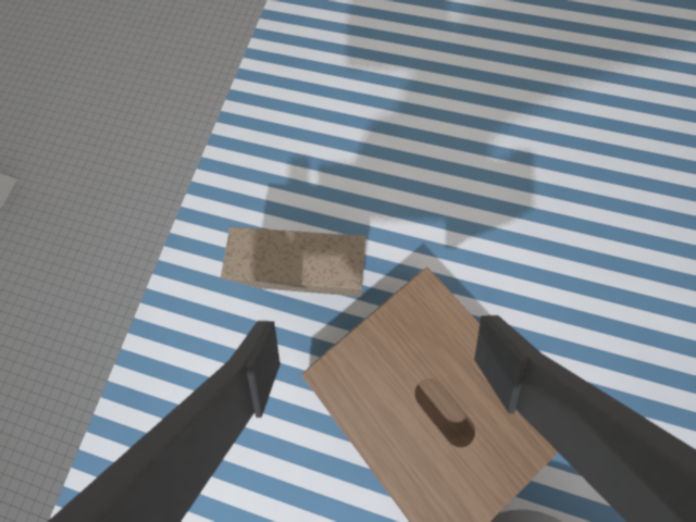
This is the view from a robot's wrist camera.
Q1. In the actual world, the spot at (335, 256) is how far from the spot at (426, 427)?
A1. Approximately 0.123 m

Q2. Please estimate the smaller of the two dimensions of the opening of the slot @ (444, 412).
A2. Approximately 0.019 m

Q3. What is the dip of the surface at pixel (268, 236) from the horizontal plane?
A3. Approximately 0 deg

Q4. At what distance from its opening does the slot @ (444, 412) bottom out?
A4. Approximately 0.014 m

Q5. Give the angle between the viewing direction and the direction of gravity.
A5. Approximately 12 deg

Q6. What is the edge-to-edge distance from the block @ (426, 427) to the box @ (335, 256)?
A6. Approximately 0.015 m

